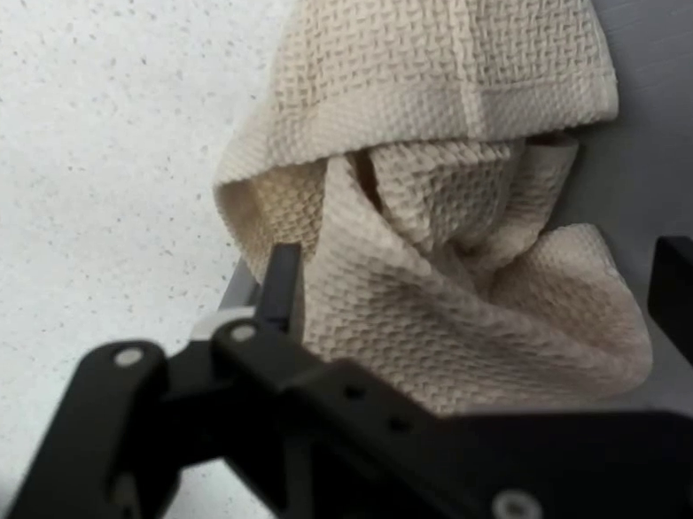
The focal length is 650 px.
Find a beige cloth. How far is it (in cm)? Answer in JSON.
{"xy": [391, 167], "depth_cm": 19.3}
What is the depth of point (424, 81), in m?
0.20
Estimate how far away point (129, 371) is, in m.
0.10
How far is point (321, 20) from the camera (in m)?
0.21
